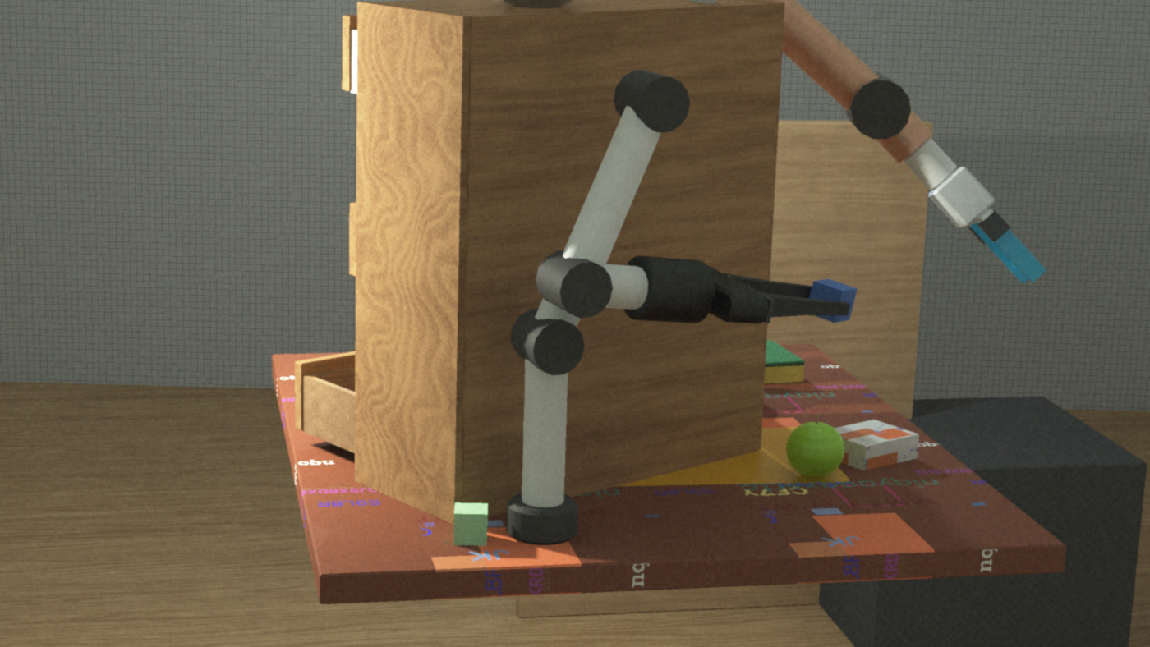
closest to lens, pixel 845,63 or the block at 471,524 = the block at 471,524
the box at 876,445 camera range = 2.23 meters
est. distance the block at 471,524 to the box at 876,445 = 0.51 meters
range to pixel 20,465 = 5.08 meters
sensor-to-pixel 425,476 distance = 2.04 meters
